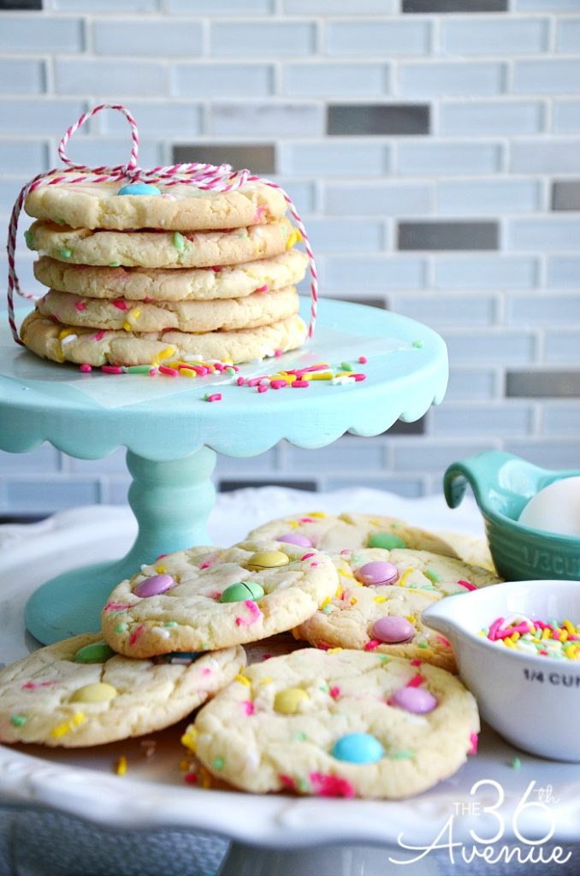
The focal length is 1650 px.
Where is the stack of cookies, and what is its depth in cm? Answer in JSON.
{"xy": [163, 274], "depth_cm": 51.4}
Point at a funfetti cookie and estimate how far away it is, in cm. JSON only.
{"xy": [336, 727], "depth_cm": 43.7}
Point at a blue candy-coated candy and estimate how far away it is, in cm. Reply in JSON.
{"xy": [358, 748], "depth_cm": 42.7}
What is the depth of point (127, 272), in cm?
51.4
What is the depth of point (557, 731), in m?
0.441
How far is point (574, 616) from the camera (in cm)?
47.8
